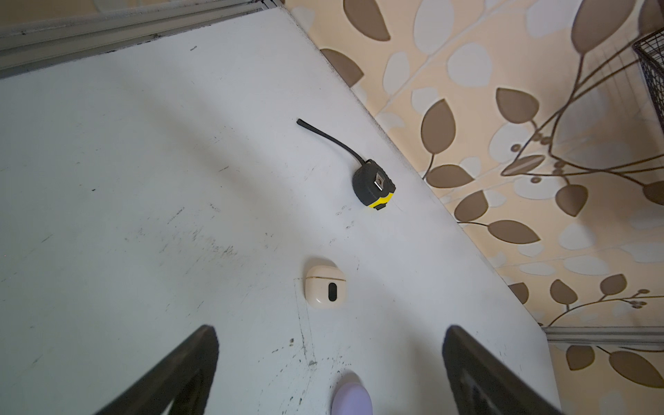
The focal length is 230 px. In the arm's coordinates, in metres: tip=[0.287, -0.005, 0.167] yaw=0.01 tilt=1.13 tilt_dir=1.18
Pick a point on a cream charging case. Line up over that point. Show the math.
Cream charging case: at (326, 278)
Going straight down, the gripper lands at: (216, 342)
Offset right in the image ≈ 0.101 m
Offset up in the image ≈ 0.061 m
Image right, in the arm's axes = (cos(yaw), sin(yaw)) = (cos(0.01), sin(0.01)) = (1.000, 0.010)
Image up, in the arm's axes = (-sin(yaw), cos(yaw)) = (-0.010, 1.000)
Move = offset right × image right + offset up × image up = 0.101 × (1.000, 0.010) + 0.061 × (-0.010, 1.000) = (0.100, 0.062) m
Goal = tip + move = (0.287, -0.005) + (0.100, 0.062) = (0.387, 0.057) m
Length of the move = √(0.100² + 0.062²) = 0.118 m
Lined up before the move (within 0.02 m)? 0.118 ≥ 0.02, so no
